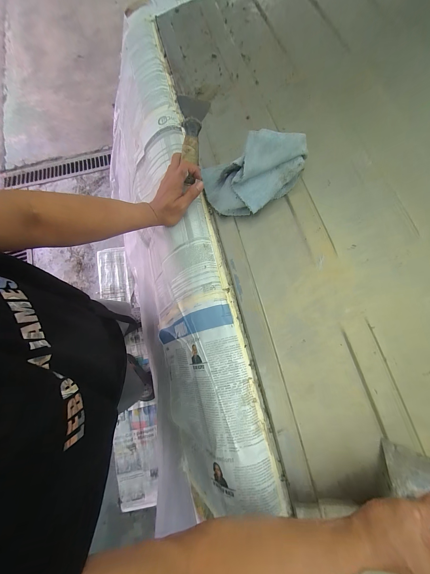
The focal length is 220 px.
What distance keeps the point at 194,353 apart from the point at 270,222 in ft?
0.965

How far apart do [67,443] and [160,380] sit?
675 mm

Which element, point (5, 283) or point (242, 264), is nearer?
point (5, 283)

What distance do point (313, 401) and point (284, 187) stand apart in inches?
15.31

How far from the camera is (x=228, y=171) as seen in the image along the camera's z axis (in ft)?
1.425

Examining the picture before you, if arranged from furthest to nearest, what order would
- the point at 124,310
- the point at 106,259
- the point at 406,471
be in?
the point at 106,259
the point at 124,310
the point at 406,471

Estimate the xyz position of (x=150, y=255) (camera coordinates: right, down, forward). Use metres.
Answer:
(-0.191, -0.093, 0.655)

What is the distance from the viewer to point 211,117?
0.547m

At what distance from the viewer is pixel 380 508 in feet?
0.891

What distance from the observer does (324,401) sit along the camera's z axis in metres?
0.356

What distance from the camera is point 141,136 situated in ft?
2.015

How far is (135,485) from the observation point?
110.7cm

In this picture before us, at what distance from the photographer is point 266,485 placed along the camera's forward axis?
0.343 m

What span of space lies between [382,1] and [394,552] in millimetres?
1315

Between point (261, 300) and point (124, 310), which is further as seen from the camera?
point (124, 310)

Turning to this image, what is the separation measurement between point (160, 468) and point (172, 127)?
4.768 ft

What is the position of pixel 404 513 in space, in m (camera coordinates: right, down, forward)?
(0.220, 0.263, 0.259)

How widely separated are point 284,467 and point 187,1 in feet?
4.363

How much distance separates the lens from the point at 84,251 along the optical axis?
86.93 inches

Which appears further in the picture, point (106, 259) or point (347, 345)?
point (106, 259)

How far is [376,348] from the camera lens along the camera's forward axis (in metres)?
0.364

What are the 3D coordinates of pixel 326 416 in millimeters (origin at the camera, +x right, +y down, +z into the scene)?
(176, 205, 353)

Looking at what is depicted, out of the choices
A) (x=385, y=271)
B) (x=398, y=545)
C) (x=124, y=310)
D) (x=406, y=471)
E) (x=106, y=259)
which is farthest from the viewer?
(x=106, y=259)
